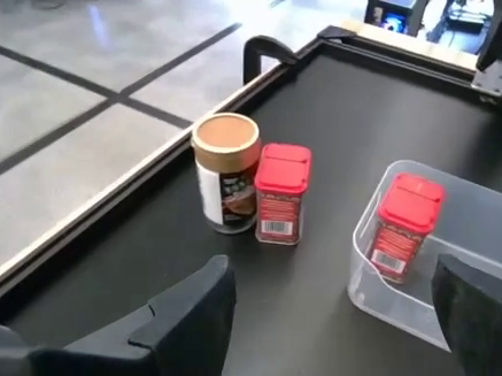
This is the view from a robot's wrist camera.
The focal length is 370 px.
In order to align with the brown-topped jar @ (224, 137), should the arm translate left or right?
left
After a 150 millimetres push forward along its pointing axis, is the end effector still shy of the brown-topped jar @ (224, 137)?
Yes.
